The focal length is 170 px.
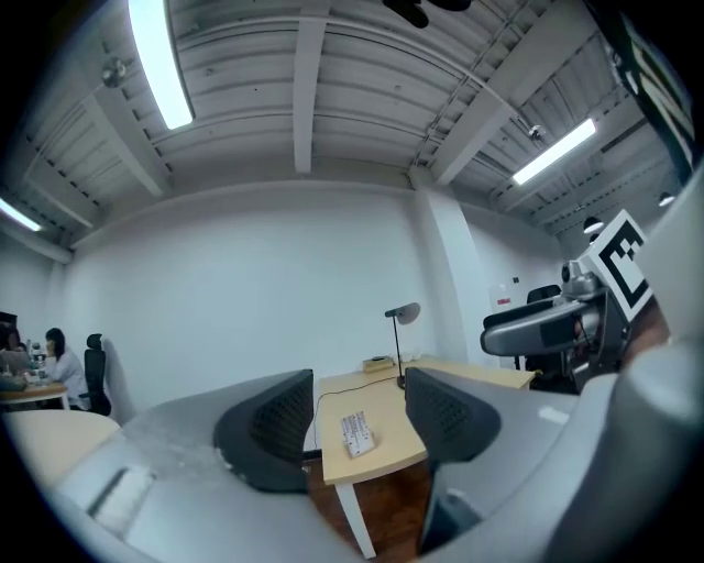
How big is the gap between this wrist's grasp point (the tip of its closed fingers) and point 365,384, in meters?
1.048

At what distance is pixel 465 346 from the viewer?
1.309 m

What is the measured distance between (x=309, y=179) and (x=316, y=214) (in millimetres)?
389

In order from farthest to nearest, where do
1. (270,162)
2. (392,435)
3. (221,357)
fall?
(270,162) → (221,357) → (392,435)

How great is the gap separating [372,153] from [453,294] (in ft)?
5.740

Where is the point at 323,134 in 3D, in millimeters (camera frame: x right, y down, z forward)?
(-320, -1499, 1293)

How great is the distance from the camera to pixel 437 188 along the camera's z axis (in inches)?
67.03

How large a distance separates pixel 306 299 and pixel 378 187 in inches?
55.28

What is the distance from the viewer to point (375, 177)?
5.492 feet

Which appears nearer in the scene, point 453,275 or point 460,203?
point 453,275

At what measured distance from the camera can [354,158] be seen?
1642 millimetres

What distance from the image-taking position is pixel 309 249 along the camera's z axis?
4.638 feet

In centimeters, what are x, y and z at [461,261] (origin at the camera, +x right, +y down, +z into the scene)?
(106.3, -25.1, 151.1)

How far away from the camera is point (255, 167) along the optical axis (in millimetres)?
1359

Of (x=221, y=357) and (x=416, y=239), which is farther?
(x=416, y=239)

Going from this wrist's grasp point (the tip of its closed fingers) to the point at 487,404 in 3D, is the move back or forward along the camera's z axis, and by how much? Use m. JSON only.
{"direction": "back", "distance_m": 0.066}

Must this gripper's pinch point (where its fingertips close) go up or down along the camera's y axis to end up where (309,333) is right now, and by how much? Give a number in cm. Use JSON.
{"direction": "down", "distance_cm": 32.8}

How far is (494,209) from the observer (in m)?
2.229

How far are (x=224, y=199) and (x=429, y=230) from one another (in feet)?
7.094

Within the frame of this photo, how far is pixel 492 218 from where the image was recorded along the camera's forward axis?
224.9cm

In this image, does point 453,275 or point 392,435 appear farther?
point 453,275

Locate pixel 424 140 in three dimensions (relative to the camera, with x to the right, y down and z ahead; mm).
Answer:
(740, -1597, 1397)

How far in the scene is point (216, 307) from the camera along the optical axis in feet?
3.670

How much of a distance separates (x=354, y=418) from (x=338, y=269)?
3.771 ft

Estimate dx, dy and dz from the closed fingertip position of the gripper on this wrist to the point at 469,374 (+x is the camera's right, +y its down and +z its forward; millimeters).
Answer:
(638, 455, 669)

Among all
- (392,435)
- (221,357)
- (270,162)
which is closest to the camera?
(392,435)

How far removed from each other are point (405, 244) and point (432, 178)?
994 mm
